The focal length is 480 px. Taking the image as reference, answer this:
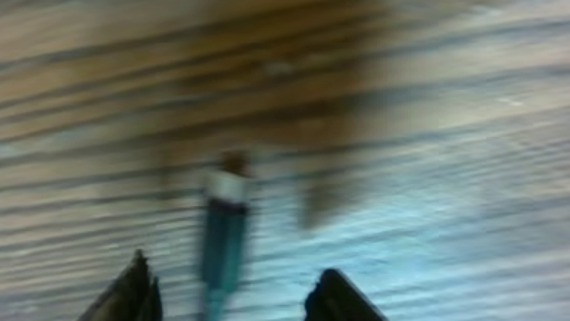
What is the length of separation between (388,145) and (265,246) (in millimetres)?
38

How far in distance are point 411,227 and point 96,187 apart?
0.244 feet

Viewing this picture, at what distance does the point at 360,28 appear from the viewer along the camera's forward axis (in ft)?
0.318

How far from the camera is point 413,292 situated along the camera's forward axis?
0.397ft

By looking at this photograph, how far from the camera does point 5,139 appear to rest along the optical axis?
10.7 centimetres

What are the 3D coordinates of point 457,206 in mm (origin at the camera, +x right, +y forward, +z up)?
(38, 112, -10)

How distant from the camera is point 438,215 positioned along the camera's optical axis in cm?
11.3

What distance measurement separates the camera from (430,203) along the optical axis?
112 mm

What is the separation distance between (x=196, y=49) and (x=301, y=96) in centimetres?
2.4

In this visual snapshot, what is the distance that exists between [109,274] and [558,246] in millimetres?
107

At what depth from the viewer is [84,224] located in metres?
0.116

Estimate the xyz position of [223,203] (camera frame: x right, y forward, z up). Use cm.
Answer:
(-1.5, 11.2, -1.0)

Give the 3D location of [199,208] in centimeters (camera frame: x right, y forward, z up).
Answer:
(-2.0, 11.3, -1.1)

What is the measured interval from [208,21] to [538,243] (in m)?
0.089

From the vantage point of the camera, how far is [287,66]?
0.100m

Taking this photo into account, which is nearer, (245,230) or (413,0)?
(413,0)

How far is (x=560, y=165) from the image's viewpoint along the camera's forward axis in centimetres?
10.8

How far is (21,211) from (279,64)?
2.89 inches

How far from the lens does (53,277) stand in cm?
12.2
